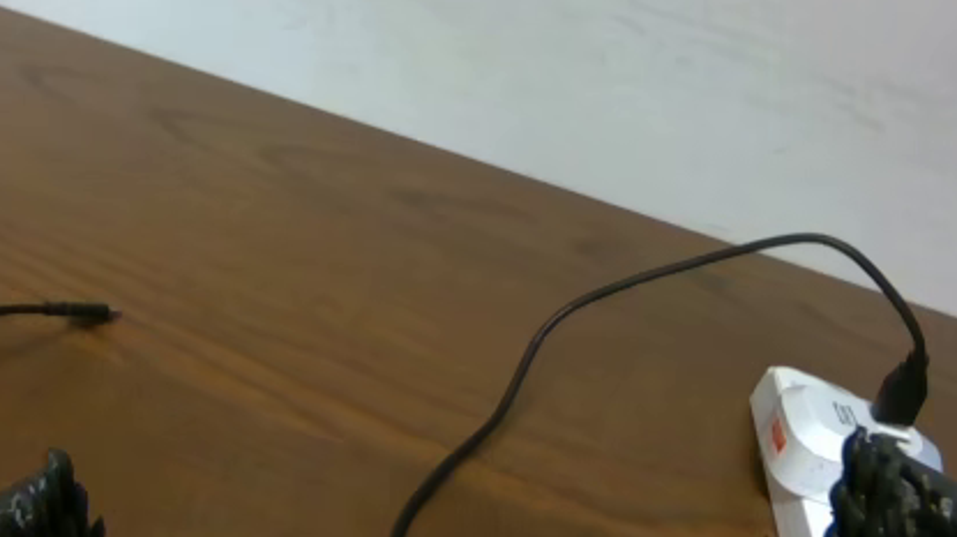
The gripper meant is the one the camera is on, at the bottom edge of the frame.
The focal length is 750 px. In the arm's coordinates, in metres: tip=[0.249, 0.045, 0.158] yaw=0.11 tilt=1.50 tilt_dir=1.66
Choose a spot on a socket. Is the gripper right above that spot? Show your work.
Socket: pixel (799, 473)
Going straight down, the gripper lands: below the image
Offset right in the image ~ 0.188 m
Offset up in the image ~ 0.178 m
Image right, in the arm's axes = (cos(yaw), sin(yaw)) = (cos(0.11), sin(0.11)) = (0.994, 0.110)
Image up, in the arm's axes = (-sin(yaw), cos(yaw)) = (-0.110, 0.994)
Move = offset right * image right + offset up * image up = 0.188 * (0.994, 0.110) + 0.178 * (-0.110, 0.994) = (0.167, 0.198) m
Target = tip + move = (0.249, 0.045) + (0.167, 0.198) = (0.416, 0.243) m
Length of the move = sqrt(0.167**2 + 0.198**2) = 0.259 m
Lined up (within 0.02 m)? 0.259 >= 0.02, so no
